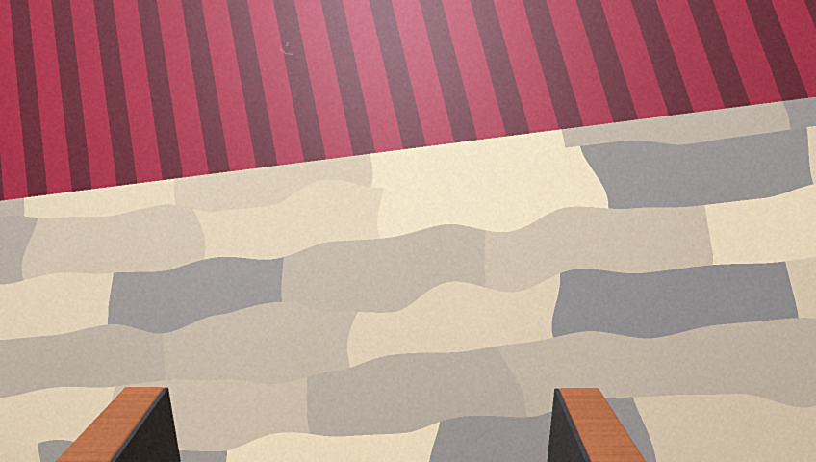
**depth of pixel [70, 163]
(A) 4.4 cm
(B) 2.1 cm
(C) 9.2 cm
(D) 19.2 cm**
D

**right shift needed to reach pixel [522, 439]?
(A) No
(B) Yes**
B

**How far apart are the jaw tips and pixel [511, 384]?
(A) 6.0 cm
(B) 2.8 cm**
A

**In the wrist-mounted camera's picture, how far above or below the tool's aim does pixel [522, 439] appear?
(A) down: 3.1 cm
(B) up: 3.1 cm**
A

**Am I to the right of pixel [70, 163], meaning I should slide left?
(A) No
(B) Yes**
B

